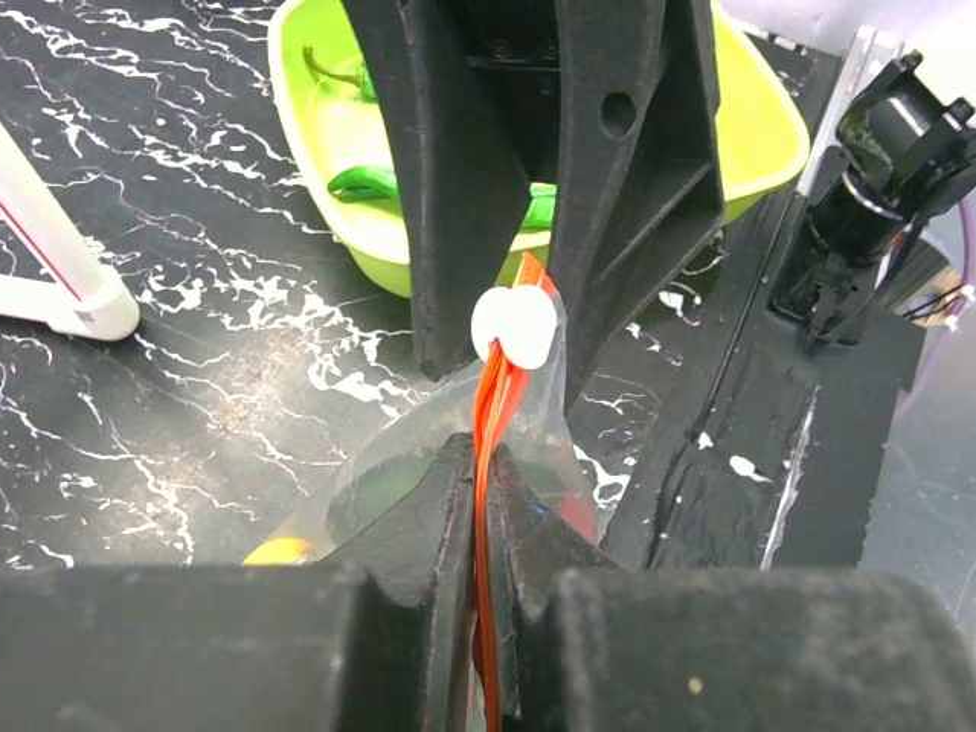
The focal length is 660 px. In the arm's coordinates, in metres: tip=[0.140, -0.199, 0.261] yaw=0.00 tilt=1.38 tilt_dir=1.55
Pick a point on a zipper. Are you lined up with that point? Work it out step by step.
Zipper: pixel (494, 403)
Where the gripper would land if lowered vertically: (477, 450)
Offset right in the image ≈ 0.001 m
Offset up in the image ≈ -0.001 m
Image right, in the arm's axes = (cos(yaw), sin(yaw)) = (cos(0.00), sin(0.00)) = (1.000, 0.000)
Image up, in the arm's axes = (-sin(yaw), cos(yaw)) = (0.000, 1.000)
Move = offset right × image right + offset up × image up = 0.001 × (1.000, 0.000) + (-0.001) × (0.000, 1.000) = (0.001, -0.001) m
New position = tip + move = (0.140, -0.199) + (0.001, -0.001) = (0.141, -0.200) m
Length of the move = √(0.001² + (-0.001)²) = 0.001 m
Lined up (within 0.02 m)? 0.001 < 0.02, so yes
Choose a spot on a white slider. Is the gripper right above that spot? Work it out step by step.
White slider: pixel (513, 324)
Where the gripper would land if lowered vertically: (477, 450)
Offset right in the image ≈ 0.003 m
Offset up in the image ≈ 0.012 m
Image right, in the arm's axes = (cos(yaw), sin(yaw)) = (cos(0.00), sin(0.00)) = (1.000, 0.000)
Image up, in the arm's axes = (-sin(yaw), cos(yaw)) = (0.000, 1.000)
Move = offset right × image right + offset up × image up = 0.003 × (1.000, 0.000) + 0.012 × (0.000, 1.000) = (0.003, 0.012) m
New position = tip + move = (0.140, -0.199) + (0.003, 0.012) = (0.143, -0.187) m
Length of the move = √(0.003² + 0.012²) = 0.012 m
Lined up (within 0.02 m)? 0.012 < 0.02, so yes
